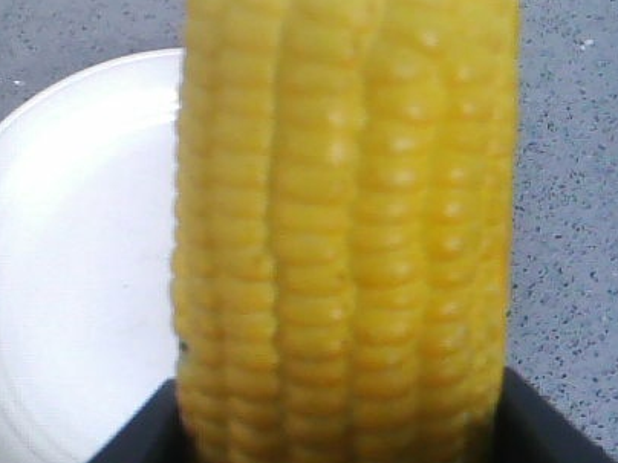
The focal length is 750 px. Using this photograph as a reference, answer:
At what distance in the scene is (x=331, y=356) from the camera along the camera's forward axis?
0.298 ft

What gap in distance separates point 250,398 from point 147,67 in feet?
0.857

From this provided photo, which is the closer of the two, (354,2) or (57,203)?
(354,2)

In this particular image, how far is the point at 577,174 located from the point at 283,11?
276 millimetres

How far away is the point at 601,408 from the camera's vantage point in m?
0.297

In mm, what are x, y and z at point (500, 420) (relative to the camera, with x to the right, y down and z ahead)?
(26, 26, 101)

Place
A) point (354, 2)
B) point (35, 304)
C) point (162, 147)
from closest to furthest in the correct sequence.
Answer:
point (354, 2), point (35, 304), point (162, 147)

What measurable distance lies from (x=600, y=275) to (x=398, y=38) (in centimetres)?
26.0

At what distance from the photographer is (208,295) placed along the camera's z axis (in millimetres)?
94

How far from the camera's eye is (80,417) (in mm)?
295

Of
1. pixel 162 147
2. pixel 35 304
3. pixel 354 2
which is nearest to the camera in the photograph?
pixel 354 2

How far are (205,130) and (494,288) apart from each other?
0.138 ft

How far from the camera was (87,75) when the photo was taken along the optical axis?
1.072ft

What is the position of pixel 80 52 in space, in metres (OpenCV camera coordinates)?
(-0.108, -0.085, 0.363)

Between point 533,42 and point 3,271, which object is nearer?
point 3,271

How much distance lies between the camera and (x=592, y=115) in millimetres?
344

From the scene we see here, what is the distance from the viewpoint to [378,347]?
0.091m

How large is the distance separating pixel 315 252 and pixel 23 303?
9.98 inches

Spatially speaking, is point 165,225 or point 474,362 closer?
point 474,362

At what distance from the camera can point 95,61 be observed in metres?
0.360

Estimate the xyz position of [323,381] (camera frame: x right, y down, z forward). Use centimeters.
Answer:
(0.2, 1.8, 9.2)

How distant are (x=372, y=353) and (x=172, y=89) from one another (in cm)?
27.1

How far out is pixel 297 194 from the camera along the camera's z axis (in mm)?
88
